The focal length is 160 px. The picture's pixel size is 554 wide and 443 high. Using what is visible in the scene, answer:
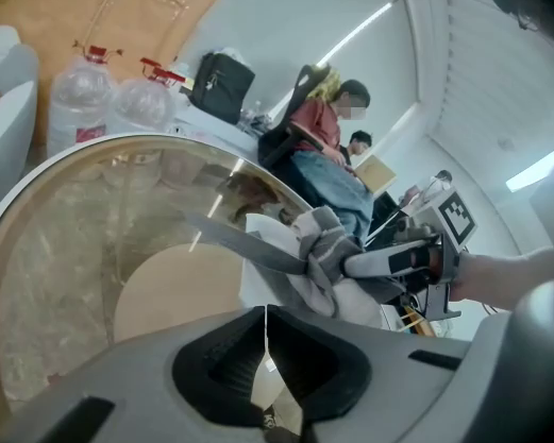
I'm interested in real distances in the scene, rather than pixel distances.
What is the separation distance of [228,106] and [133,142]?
986 mm

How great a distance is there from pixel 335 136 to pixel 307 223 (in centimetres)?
118.4

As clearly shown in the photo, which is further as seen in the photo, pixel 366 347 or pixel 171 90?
pixel 171 90

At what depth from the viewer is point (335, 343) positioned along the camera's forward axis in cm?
5.5

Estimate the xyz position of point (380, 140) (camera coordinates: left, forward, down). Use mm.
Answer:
(-1712, 2298, -1331)

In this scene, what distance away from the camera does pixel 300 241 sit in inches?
7.61

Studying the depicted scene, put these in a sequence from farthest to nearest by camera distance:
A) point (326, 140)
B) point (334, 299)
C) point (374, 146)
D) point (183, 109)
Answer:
point (374, 146) → point (326, 140) → point (183, 109) → point (334, 299)

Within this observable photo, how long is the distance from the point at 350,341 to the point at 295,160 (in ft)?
3.039

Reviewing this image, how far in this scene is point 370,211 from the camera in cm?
87.1

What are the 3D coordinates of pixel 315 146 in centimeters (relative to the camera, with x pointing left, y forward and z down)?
(-18.8, 73.7, -36.5)

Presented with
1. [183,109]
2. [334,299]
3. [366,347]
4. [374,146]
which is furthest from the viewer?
[374,146]

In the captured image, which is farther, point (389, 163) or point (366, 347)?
point (389, 163)

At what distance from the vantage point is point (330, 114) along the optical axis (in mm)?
972

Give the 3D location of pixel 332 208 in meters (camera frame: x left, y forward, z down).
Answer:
(-0.316, 0.901, -0.074)

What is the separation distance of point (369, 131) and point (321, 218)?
2575mm

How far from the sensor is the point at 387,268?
0.496ft

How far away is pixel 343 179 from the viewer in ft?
2.786

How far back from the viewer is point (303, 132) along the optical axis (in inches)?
29.84

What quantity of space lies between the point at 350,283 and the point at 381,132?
9.616 feet

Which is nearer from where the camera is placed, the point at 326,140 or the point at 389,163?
the point at 326,140

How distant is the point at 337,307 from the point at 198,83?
1217 mm

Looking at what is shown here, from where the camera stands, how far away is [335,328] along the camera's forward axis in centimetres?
6.6

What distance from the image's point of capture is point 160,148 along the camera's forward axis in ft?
0.682
